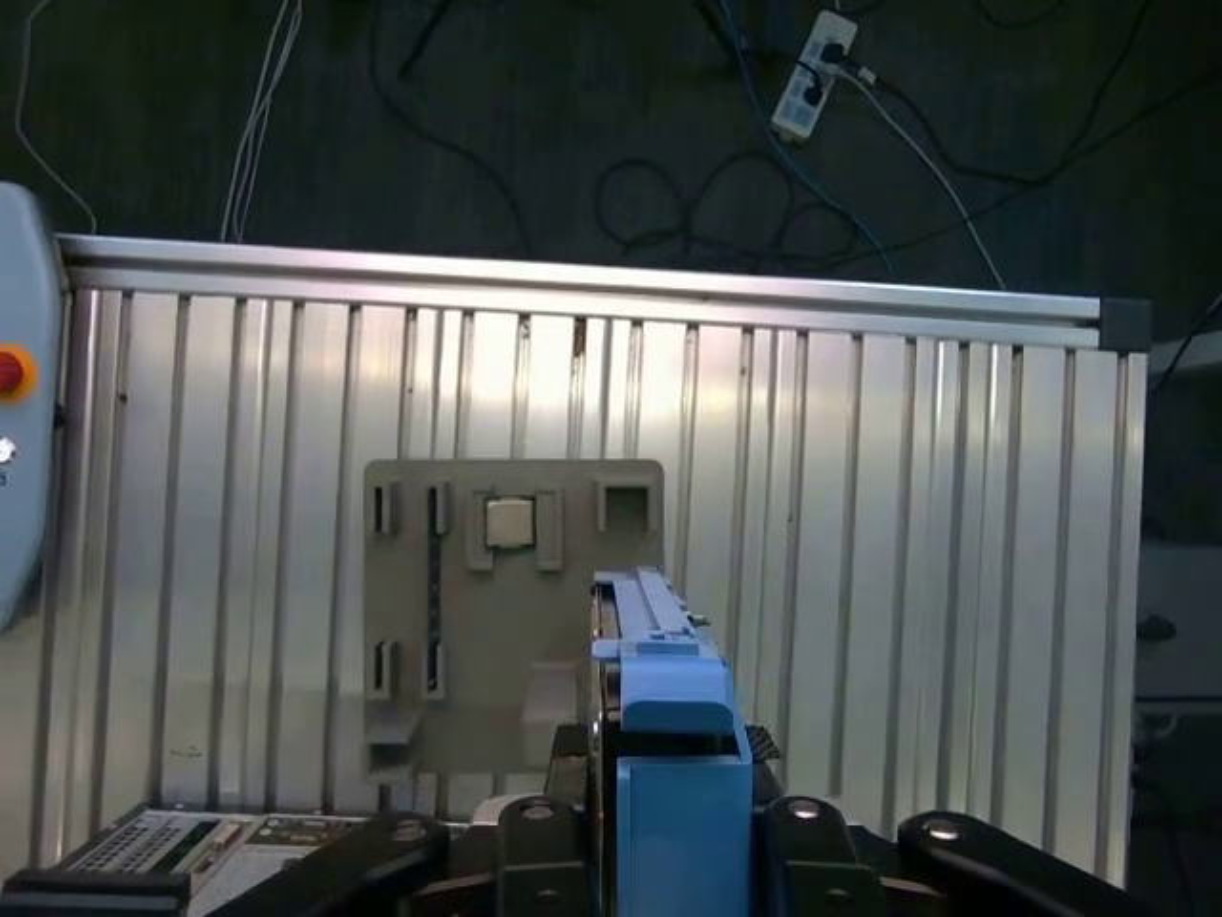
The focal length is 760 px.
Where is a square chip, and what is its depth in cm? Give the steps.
Pixel: (508, 522)
Edges: (509, 497), (509, 549)
Apparent span = 549 - 497 = 52 px
Actual span ~ 3.5 cm
Depth = focal length * actual span / apparent span = 760 * 3.5 / 52 = 51.2 cm
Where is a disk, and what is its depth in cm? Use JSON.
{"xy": [661, 658], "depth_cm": 13.4}
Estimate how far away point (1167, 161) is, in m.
1.431
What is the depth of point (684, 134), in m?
1.385
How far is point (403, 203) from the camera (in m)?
1.369
